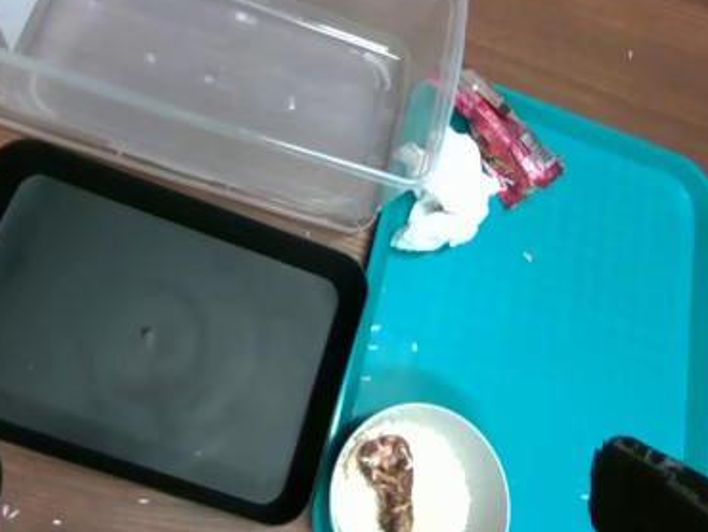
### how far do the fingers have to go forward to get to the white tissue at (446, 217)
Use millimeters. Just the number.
365

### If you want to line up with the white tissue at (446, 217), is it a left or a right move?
right

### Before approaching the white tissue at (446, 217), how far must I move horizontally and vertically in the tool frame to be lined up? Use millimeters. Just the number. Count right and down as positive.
(113, 121)

